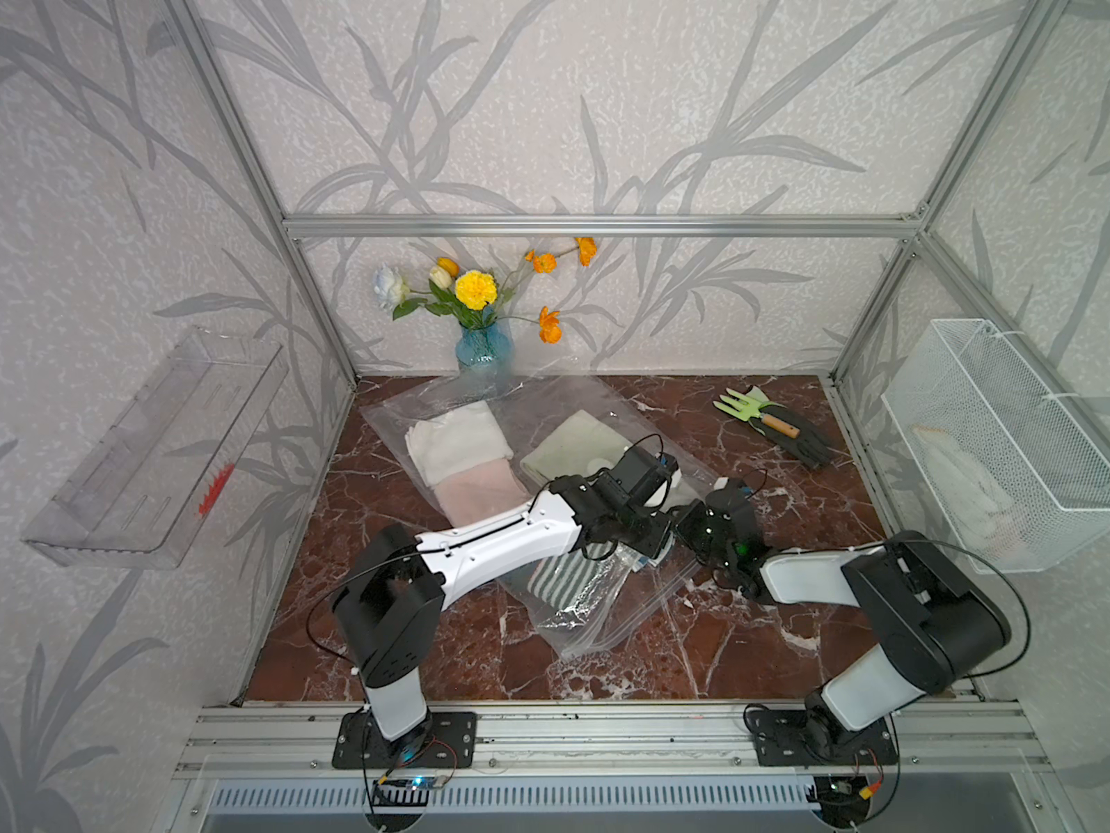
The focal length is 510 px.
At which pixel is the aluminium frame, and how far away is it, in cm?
(992, 741), 76.0 cm
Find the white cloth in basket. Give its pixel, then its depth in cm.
(989, 519), 73.9 cm
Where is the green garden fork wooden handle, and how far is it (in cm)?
(770, 421), 112.2 cm
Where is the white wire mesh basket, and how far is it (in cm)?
(1036, 494), 60.9 cm
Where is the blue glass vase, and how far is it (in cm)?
(480, 353), 112.8 cm
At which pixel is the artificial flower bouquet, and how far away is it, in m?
(473, 297), 0.923 m
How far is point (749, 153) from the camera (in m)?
0.889
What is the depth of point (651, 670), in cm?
81.6
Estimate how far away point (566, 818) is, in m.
0.702
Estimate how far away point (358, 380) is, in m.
1.244
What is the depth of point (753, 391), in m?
1.189
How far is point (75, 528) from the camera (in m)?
0.588
